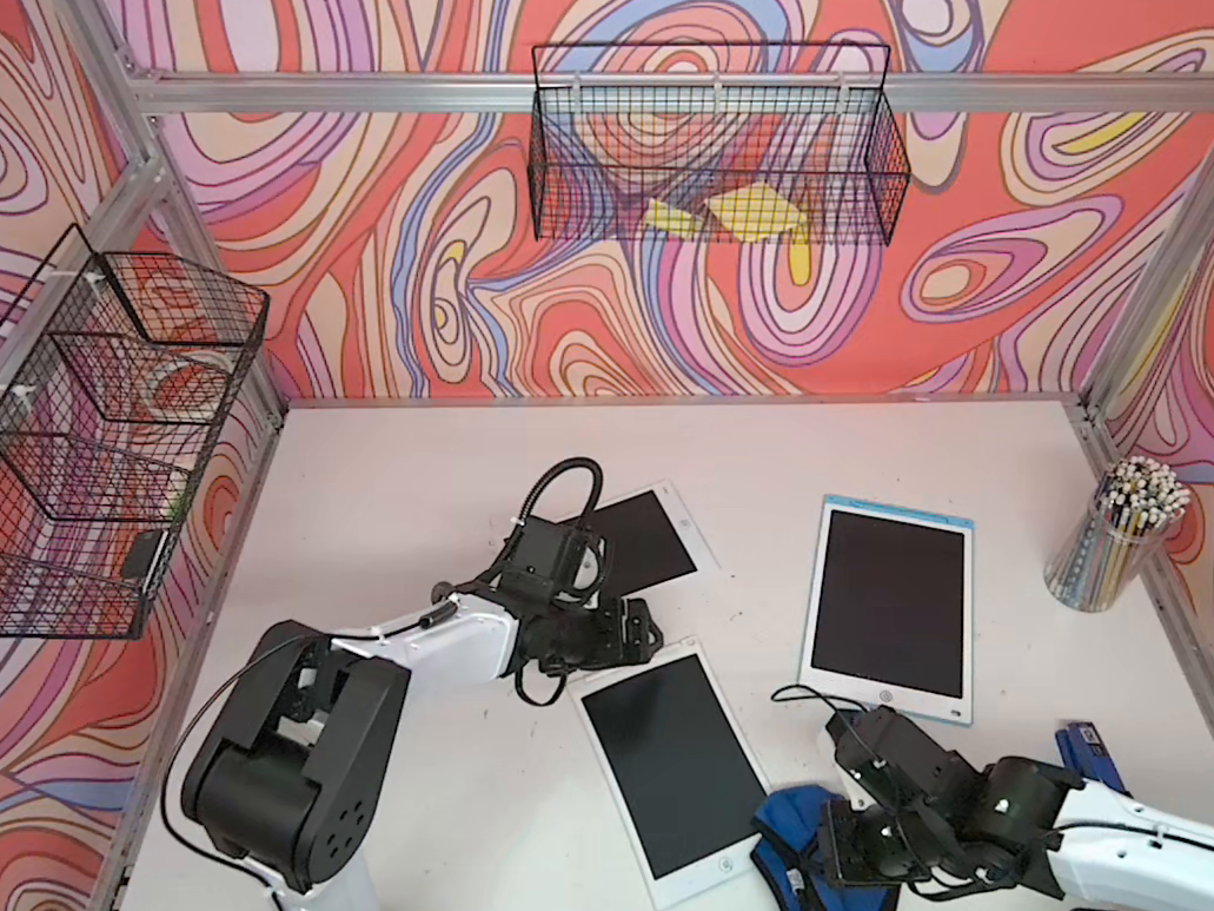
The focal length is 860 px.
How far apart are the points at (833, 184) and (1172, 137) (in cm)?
37.6
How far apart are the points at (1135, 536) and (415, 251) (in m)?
0.895
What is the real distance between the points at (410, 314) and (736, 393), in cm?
47.0
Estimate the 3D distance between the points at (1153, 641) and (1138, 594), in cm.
5.8
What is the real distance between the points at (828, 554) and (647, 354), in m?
0.382
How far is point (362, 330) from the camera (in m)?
1.169
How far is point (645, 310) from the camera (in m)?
1.162
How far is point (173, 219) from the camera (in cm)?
100.6
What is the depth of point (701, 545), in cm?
107.4
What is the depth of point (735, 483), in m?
1.137
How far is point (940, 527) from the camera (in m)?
1.091
